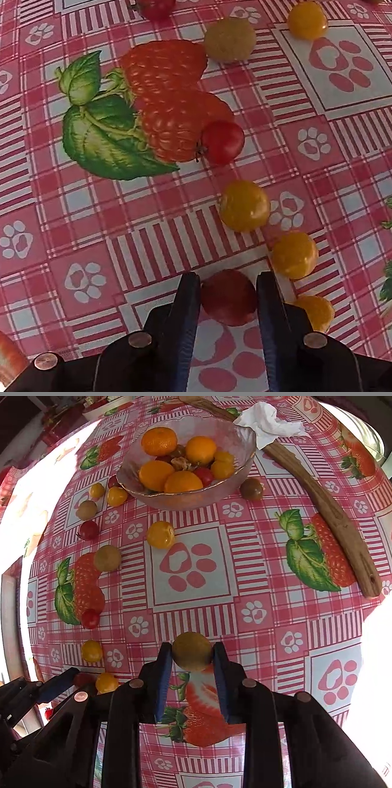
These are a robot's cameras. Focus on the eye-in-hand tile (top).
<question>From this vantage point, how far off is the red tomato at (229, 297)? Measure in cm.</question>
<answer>12.1</answer>
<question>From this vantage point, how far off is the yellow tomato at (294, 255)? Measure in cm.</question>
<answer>13.1</answer>
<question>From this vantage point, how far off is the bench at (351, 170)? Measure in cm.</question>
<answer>15.8</answer>
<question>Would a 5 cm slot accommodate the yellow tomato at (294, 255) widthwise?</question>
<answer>Yes</answer>
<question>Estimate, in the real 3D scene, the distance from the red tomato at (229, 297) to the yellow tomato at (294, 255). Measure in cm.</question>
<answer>3.4</answer>
